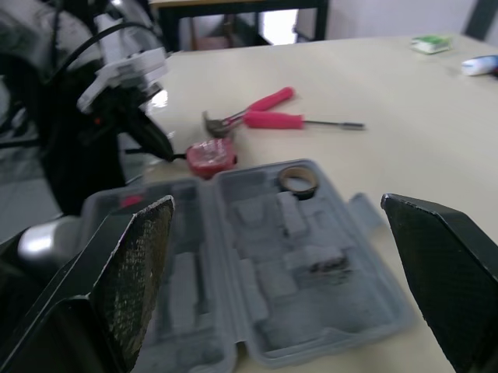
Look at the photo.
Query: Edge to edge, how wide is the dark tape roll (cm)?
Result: Roughly 4.4 cm.
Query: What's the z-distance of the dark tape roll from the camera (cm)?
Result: Its depth is about 34.6 cm.
